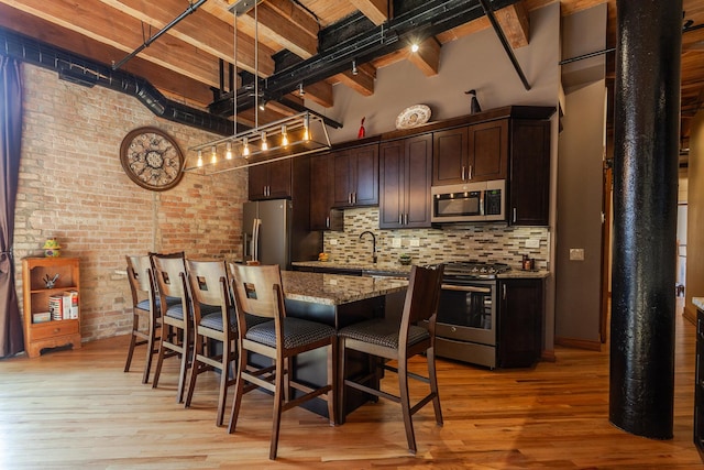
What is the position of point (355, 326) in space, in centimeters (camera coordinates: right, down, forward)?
(2, 58, 216)

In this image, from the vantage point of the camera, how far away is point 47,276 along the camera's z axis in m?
3.62

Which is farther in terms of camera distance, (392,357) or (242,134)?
(242,134)

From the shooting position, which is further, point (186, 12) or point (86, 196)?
point (86, 196)

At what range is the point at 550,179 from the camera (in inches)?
133

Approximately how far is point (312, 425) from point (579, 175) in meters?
3.71

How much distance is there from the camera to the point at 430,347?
2.13m

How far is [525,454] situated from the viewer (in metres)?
1.90

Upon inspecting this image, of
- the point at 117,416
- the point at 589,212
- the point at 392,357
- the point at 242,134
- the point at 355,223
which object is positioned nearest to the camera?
the point at 392,357

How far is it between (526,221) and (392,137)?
179cm

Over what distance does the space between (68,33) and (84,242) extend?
7.43ft

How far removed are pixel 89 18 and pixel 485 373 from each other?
4805mm

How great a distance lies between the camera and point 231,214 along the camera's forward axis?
536cm

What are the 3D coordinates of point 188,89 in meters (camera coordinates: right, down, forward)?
(-2.25, -2.00, 4.73)

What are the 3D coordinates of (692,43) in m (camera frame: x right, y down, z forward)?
(3.79, -2.13, 3.81)

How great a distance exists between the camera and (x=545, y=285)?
3.41 m

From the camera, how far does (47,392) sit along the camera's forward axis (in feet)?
8.56

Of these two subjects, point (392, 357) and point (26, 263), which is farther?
point (26, 263)

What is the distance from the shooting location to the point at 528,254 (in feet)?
11.6

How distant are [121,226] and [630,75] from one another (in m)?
5.07

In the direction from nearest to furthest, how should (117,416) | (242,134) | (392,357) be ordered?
(392,357), (117,416), (242,134)

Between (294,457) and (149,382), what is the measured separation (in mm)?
1637

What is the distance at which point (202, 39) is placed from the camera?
3.27 m
